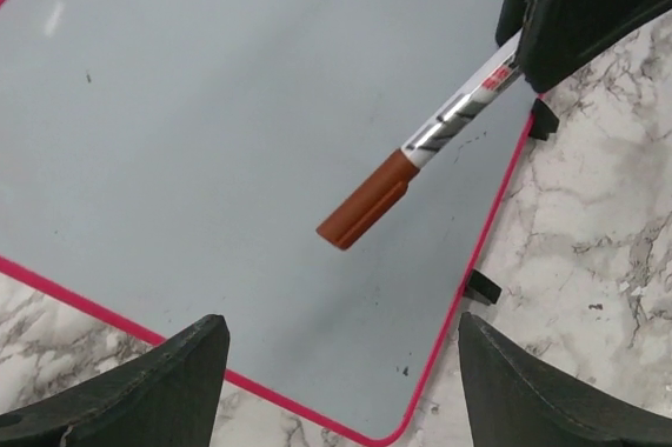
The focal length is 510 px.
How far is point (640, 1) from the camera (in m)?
0.138
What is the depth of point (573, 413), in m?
0.078
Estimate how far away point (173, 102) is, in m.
0.239
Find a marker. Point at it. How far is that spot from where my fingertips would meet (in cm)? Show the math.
Where the fingertips would meet: at (341, 327), depth ≈ 14.9 cm
Marker: at (380, 191), depth ≈ 16.7 cm
Forward = object depth − fingertip depth = 16.7 − 14.9 = 1.8 cm
Right of the fingertips ≈ 1.2 cm
Down from the fingertips ≈ -4.2 cm
Total distance = √(forward² + right² + down²) = √(1.8² + 1.2² + (-4.2)²) = 4.7 cm
